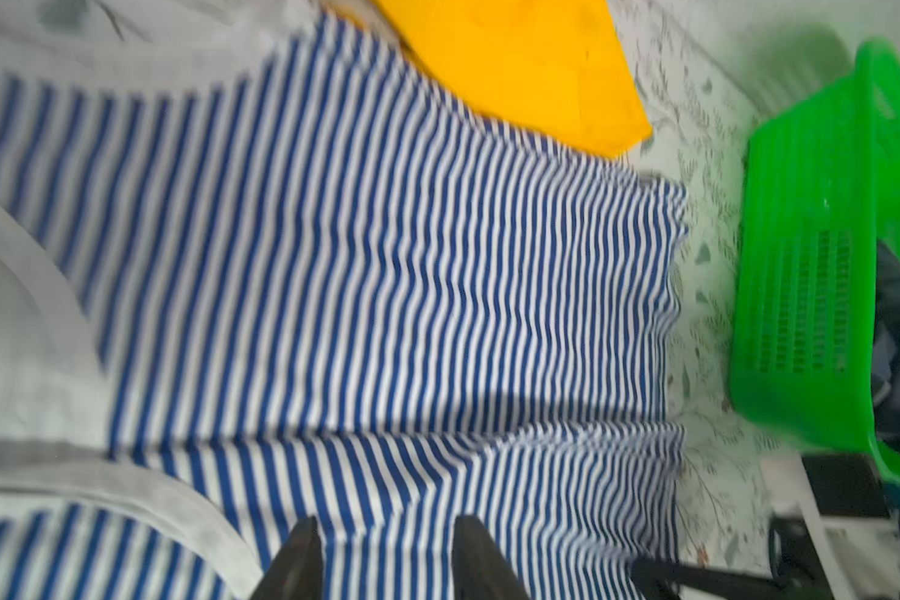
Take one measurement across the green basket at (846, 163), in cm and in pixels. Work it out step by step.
Real size ~ 30.3 cm
Opposite edges: (847, 450), (851, 74)
Size in the image = sqrt((851 - 847)**2 + (450 - 74)**2) = 376 px
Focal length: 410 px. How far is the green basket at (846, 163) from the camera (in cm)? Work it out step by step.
Depth = focal length * real size / size in the image = 410 * 30.3 / 376 = 33.0 cm
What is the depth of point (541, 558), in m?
0.261
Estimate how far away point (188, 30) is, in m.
0.186
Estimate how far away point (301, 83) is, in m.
0.209
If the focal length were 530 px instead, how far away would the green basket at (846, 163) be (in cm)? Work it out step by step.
Depth = focal length * real size / size in the image = 530 * 30.3 / 376 = 42.7 cm
